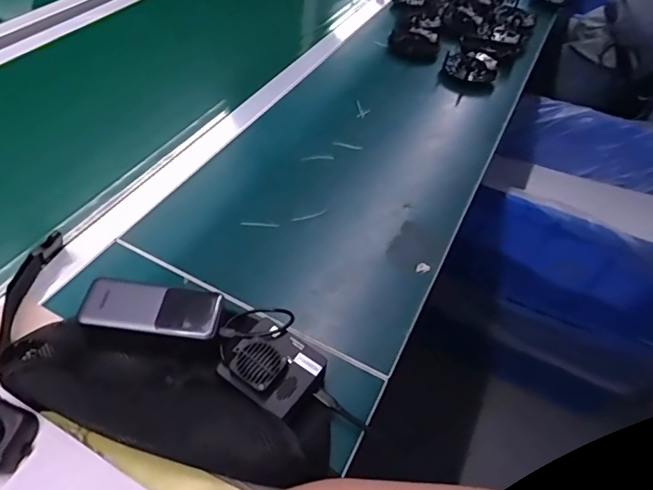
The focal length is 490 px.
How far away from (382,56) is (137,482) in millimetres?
837

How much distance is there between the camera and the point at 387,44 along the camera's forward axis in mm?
967

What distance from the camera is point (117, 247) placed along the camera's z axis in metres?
0.56

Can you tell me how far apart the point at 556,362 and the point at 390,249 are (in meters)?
0.80

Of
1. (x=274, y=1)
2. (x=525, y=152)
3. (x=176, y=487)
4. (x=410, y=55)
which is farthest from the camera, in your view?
(x=274, y=1)

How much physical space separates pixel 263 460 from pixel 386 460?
1030 mm

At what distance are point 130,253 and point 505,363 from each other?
1.00 m

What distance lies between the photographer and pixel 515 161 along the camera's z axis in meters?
1.39

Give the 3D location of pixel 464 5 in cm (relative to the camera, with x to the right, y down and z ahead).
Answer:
(30.4, -52.9, 109.1)

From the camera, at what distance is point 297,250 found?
58.7cm

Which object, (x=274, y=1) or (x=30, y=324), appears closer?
(x=30, y=324)

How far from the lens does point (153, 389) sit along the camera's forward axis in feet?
1.39

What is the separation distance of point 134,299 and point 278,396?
16.4cm

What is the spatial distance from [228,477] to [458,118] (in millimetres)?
677

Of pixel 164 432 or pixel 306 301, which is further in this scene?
pixel 306 301

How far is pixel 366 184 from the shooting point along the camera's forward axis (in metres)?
0.68

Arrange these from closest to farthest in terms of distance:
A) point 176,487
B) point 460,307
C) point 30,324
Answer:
1. point 176,487
2. point 30,324
3. point 460,307

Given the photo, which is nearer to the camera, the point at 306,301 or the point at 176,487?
the point at 176,487

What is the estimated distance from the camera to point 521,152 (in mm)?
1361

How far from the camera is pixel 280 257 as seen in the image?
574 millimetres

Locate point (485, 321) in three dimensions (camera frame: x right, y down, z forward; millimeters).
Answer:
(383, 184, 1211)

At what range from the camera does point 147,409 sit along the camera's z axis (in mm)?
409

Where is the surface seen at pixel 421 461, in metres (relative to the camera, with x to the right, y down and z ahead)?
(0.252, 0.580, 1.333)
